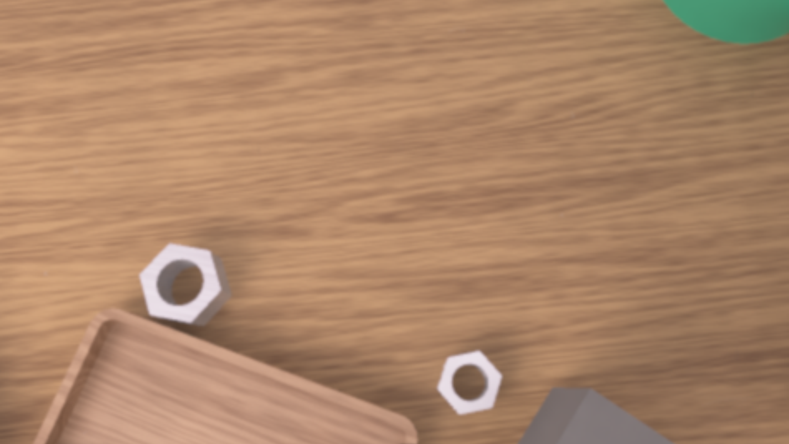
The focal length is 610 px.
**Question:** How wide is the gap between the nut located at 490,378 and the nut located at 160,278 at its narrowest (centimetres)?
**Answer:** 8

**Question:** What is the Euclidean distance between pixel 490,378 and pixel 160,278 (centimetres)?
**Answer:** 12

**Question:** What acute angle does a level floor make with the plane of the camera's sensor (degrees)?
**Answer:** 15

